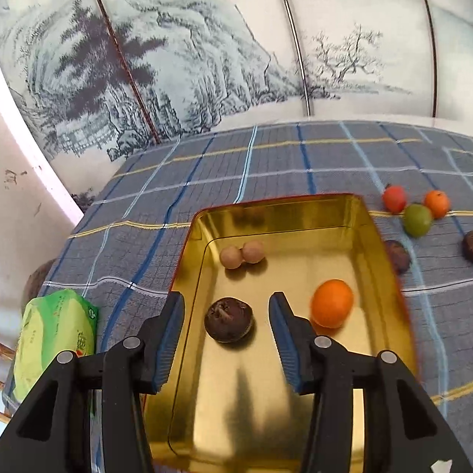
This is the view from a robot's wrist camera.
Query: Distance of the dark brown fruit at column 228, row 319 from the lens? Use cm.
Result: about 17.4 centimeters
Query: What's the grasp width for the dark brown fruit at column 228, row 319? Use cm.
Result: about 4.0 centimeters
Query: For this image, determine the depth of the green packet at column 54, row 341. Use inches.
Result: about 6.4 inches
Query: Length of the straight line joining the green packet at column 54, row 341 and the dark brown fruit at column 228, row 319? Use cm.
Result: about 17.3 centimeters
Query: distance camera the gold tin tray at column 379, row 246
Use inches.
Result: about 6.4 inches
